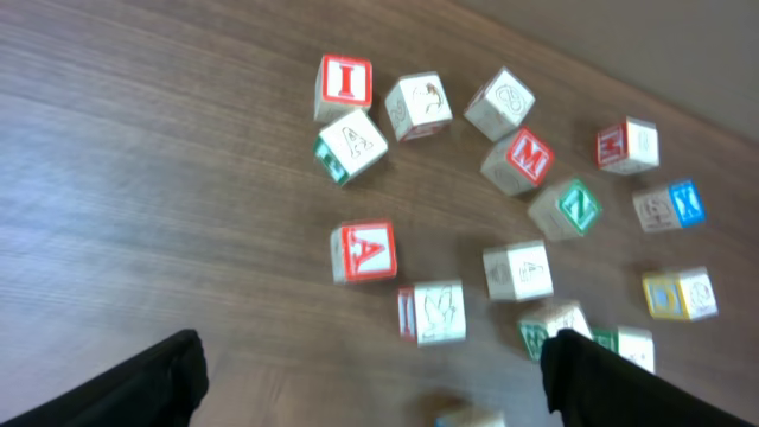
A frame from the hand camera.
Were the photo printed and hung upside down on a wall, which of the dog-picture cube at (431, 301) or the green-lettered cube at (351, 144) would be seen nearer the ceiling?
the dog-picture cube
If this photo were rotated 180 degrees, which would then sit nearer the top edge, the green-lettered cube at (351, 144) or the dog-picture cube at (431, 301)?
the dog-picture cube
